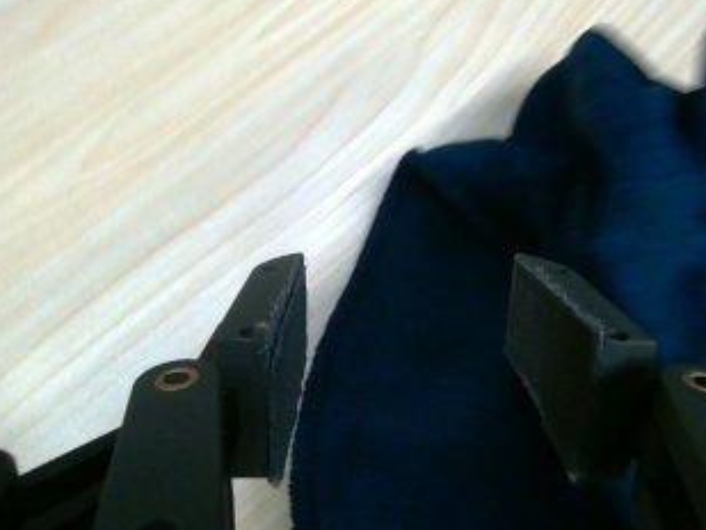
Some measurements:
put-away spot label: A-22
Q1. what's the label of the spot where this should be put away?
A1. it should go to spot A-22.

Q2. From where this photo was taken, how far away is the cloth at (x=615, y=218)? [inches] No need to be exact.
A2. 6 inches

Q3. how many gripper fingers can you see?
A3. two

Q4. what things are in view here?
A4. a dark blue piece of fabric on a light wood-grain surface, with two black gripper fingers in front.

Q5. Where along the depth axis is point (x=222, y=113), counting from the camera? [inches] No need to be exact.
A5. 9 inches

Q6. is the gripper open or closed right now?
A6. it's open

